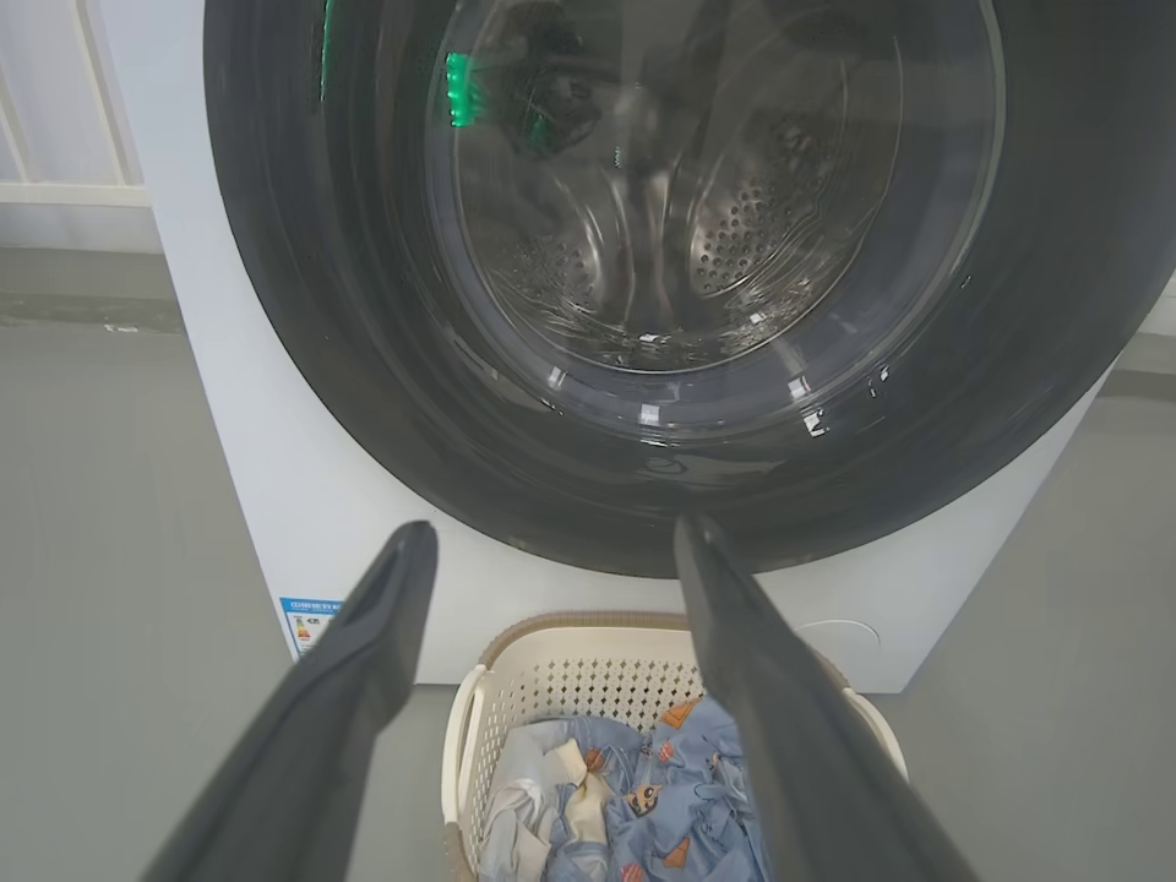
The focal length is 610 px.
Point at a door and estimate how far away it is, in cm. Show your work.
Location: (341, 308)
Opposite edges: (255, 289), (1160, 289)
Apparent span = 1160 - 255 = 905 px
Physical span ≈ 45.8 cm
Distance from the camera = focal length * physical span / apparent span = 610 * 45.8 / 905 = 30.9 cm
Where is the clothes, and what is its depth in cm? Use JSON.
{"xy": [671, 785], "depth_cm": 44.1}
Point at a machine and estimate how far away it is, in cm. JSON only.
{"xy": [328, 490], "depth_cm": 42.2}
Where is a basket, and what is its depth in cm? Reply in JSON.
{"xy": [573, 675], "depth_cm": 51.0}
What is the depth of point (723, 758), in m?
0.47
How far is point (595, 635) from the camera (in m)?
0.49
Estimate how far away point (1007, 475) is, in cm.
42.3
